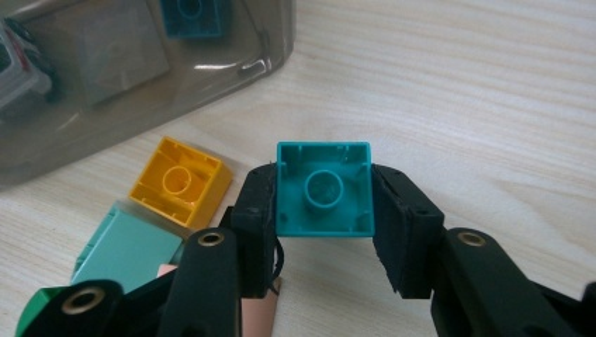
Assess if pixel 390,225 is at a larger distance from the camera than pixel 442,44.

nope

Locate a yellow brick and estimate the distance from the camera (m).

179,181, 0.138 m

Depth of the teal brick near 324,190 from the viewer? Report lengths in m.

0.100 m

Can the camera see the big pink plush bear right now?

nope

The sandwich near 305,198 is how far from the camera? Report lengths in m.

The camera can't see the sandwich from here.

